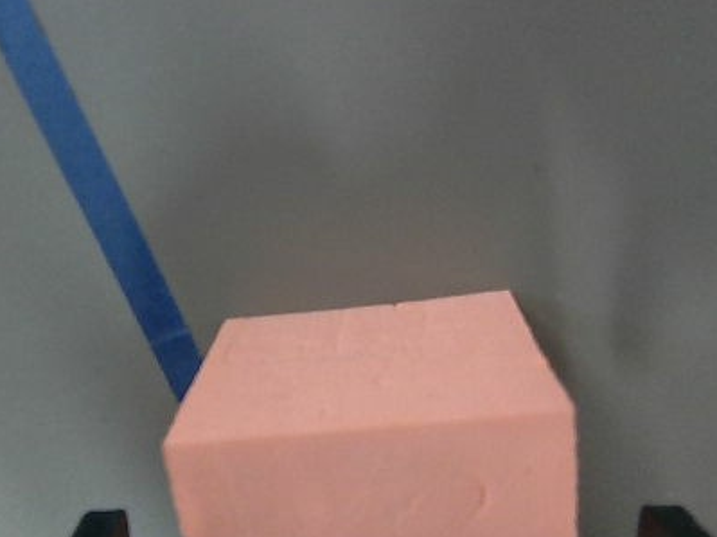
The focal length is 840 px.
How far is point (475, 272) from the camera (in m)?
0.177
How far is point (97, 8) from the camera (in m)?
0.162
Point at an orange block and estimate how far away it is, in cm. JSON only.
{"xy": [369, 460], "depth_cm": 12.7}
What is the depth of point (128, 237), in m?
0.178
